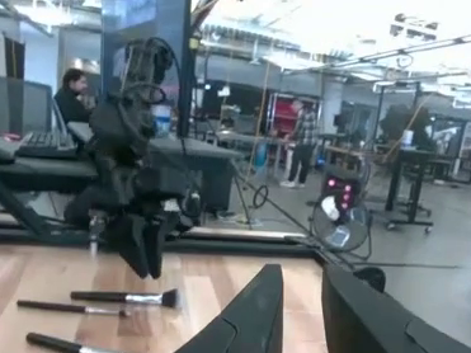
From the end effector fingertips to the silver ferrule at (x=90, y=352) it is 38.1 cm.
